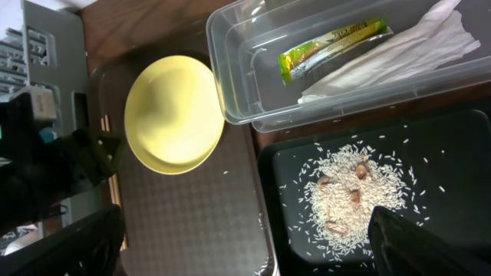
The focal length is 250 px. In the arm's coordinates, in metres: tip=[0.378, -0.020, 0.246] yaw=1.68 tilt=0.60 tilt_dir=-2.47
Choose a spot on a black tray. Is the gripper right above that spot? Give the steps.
Black tray: pixel (450, 129)
Where the gripper would land: (308, 175)
Error right in the image ≈ 0.157 m
Error up in the image ≈ 0.056 m
Image right, in the arm's axes = (cos(yaw), sin(yaw)) = (cos(1.68), sin(1.68)) = (-0.109, 0.994)
Image up, in the arm's axes = (-sin(yaw), cos(yaw)) = (-0.994, -0.109)
Move = error right × image right + error up × image up = 0.157 × (-0.109, 0.994) + 0.056 × (-0.994, -0.109) = (-0.073, 0.150) m
New position = tip + move = (0.378, -0.020) + (-0.073, 0.150) = (0.305, 0.130) m
Distance to move = √((-0.073)² + 0.150²) = 0.167 m
Lined up (within 0.02 m)? 0.167 ≥ 0.02, so no
